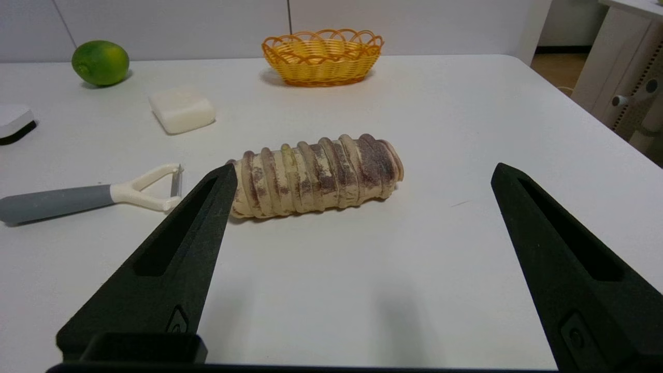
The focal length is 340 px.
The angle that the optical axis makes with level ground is 38 deg.
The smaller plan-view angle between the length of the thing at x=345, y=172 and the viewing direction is 82 deg.
